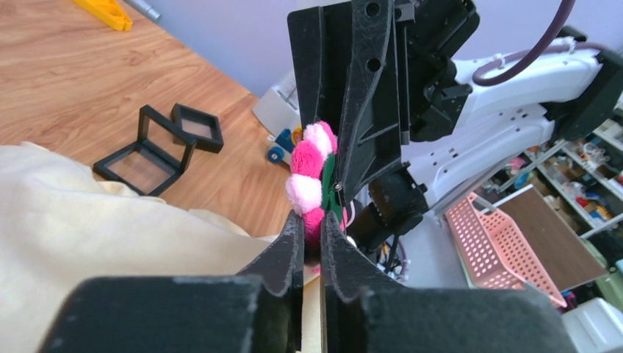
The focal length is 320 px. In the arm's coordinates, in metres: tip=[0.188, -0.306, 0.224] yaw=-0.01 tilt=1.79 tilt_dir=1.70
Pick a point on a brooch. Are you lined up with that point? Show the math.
Brooch: at (308, 170)
Where the gripper would land if lowered vertically: (314, 216)
Error right in the picture: about -0.018 m
Error up in the picture: about -0.005 m (measured in the arm's xy plane; from this camera angle, the point appears above the landing spot)
Picture right, in the arm's axes = (cos(yaw), sin(yaw)) = (cos(-0.01), sin(-0.01)) = (1.000, -0.010)
Picture up, in the arm's axes = (-sin(yaw), cos(yaw)) = (0.010, 1.000)
Move = error right * picture right + error up * picture up = -0.018 * (1.000, -0.010) + (-0.005) * (0.010, 1.000) = (-0.018, -0.005) m
New position = tip + move = (0.188, -0.306) + (-0.018, -0.005) = (0.170, -0.311) m
Length of the move = sqrt((-0.018)^2 + (-0.005)^2) = 0.019 m
Lined up (within 0.02 m)? 0.019 < 0.02, so yes
